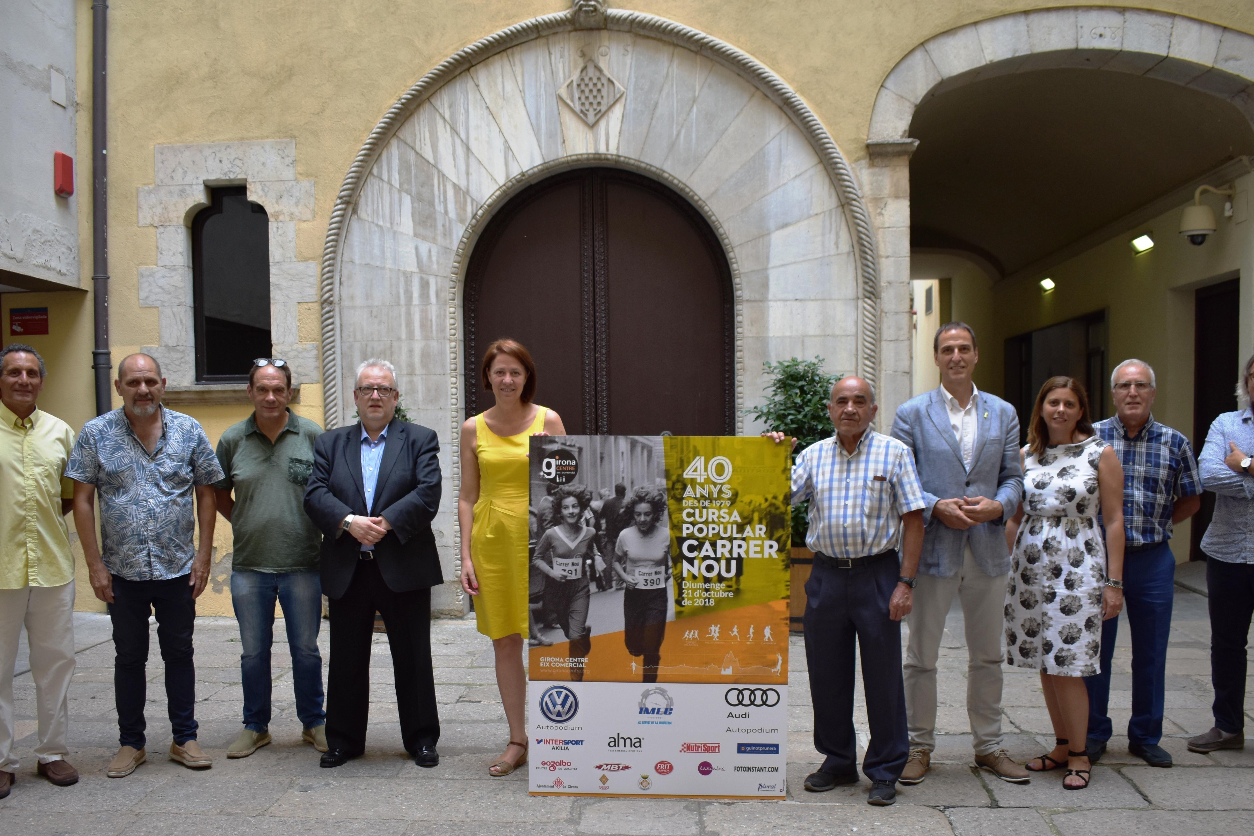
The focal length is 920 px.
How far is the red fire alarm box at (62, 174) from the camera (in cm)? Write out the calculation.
Edge pixels: (63, 152), (63, 197)
Actual span: about 36.1 cm
Apparent span = 197 - 152 = 45 px
Distance = focal length * actual span / apparent span = 920 * 36.1 / 45 = 738.0 cm
